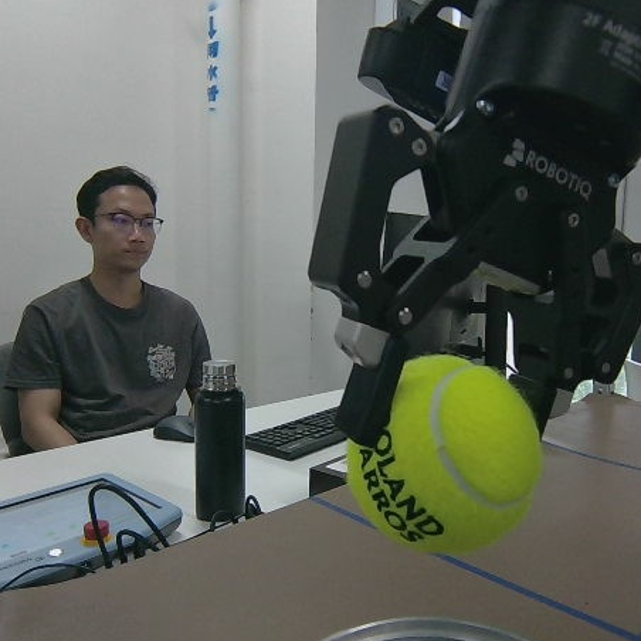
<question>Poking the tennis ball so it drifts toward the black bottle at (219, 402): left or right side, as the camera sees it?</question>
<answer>right</answer>
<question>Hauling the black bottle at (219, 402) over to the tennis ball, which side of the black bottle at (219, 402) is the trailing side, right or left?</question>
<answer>left</answer>
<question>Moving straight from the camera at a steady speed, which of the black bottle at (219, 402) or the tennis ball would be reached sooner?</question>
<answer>the tennis ball</answer>
